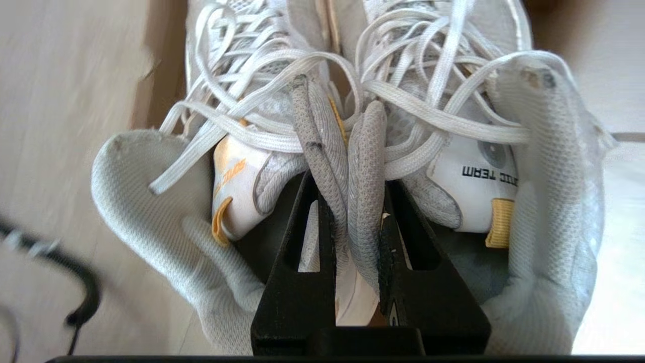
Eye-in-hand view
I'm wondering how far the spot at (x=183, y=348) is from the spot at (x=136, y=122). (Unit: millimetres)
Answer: 345 mm.
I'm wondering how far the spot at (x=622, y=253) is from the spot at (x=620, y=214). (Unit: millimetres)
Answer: 38 mm.
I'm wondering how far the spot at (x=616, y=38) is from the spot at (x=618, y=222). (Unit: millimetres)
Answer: 163 mm.
